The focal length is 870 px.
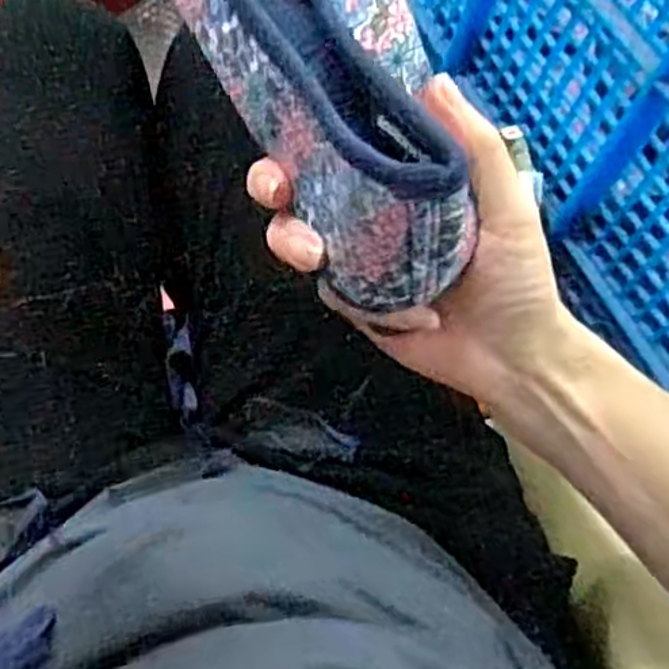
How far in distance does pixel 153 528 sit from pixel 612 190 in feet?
1.159

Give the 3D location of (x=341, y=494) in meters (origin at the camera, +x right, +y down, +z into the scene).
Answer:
(0.003, 0.083, 0.469)

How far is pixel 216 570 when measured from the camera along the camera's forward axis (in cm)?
38.7

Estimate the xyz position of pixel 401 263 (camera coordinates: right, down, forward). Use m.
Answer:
(0.023, -0.025, 0.307)

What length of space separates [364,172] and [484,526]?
0.277m

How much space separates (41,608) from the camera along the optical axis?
379mm

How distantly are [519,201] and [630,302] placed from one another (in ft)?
0.958

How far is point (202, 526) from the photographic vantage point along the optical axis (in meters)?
0.408

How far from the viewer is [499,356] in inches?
13.91

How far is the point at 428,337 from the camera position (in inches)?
13.96

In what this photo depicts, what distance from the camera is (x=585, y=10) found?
541 mm

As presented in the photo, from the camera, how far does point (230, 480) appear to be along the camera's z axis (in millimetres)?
447

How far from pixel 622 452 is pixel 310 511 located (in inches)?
6.01

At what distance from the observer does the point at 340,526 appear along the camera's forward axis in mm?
442

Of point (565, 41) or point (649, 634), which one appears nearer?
point (649, 634)

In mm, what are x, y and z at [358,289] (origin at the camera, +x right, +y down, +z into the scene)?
(8, -17, 325)

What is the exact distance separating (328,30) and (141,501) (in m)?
0.247

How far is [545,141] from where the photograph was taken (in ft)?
2.007

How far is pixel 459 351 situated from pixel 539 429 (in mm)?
49
